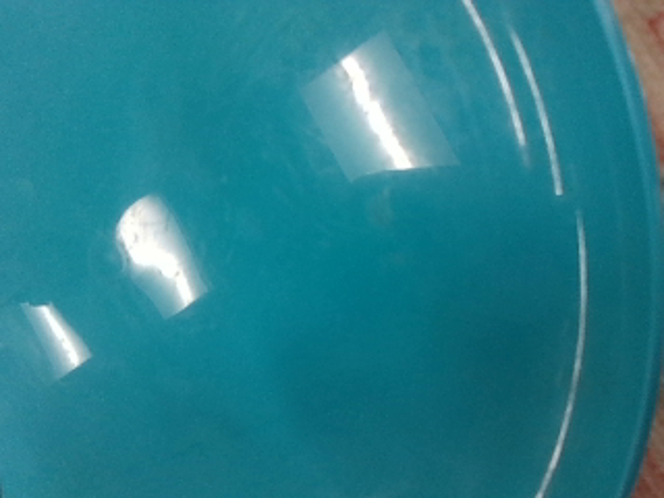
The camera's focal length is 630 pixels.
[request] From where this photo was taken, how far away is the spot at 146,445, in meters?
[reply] About 0.12 m from the camera.
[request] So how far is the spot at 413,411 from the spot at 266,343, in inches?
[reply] It comes to 1 in.
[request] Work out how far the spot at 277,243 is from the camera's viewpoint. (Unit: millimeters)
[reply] It's about 99 mm away.
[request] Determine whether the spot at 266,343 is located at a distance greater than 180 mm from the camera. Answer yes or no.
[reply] No
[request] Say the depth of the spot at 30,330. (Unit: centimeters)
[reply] Close to 13 cm.
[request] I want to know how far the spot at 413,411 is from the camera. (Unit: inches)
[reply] Approximately 4 in.
